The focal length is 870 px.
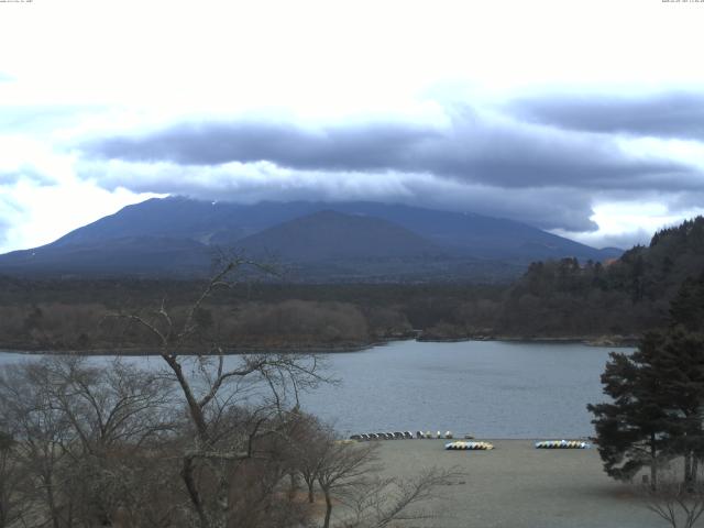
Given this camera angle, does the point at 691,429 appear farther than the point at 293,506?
Yes

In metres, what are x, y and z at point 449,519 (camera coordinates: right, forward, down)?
(2.25, 20.00, 5.91)

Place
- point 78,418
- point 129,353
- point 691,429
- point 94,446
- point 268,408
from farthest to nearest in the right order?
point 129,353
point 691,429
point 78,418
point 94,446
point 268,408

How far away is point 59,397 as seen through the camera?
13492 mm

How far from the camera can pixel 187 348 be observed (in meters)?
9.60

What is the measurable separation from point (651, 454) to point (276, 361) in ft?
54.6

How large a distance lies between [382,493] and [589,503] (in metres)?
5.44

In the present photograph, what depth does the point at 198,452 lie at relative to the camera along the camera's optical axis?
650 cm

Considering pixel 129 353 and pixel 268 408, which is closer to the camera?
pixel 268 408

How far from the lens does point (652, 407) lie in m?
20.6

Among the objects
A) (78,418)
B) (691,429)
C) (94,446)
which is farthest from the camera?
(691,429)

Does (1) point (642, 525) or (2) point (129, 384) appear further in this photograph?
(1) point (642, 525)

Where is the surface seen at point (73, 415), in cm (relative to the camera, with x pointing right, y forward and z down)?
(-465, 1444, 252)

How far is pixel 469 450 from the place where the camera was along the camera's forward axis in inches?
1257

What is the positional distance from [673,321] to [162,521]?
3185cm

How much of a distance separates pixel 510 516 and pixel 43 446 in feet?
35.5

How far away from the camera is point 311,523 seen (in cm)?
1548

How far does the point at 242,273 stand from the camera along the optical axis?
7625mm

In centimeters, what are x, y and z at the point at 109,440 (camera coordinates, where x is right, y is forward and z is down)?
(-363, 1295, 264)

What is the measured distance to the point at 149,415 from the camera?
14531 mm

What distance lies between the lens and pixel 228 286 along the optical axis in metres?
7.25

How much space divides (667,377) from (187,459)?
16.8 metres

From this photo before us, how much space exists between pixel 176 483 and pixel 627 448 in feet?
50.4
